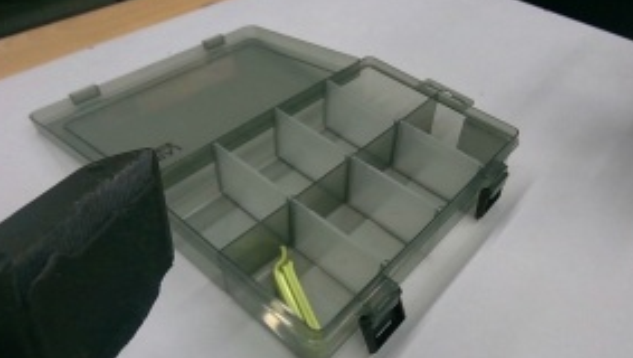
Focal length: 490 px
The spot at pixel (569, 128) sits 38.0 centimetres from the camera.
From where the picture was taken, the spot at pixel (602, 124) is about 38.7 centimetres away.
The direct distance between the spot at pixel (285, 265) and the spot at pixel (61, 265) works out to 21.2 centimetres.
In camera coordinates, the spot at pixel (567, 21) has a depth of 53.7 centimetres.
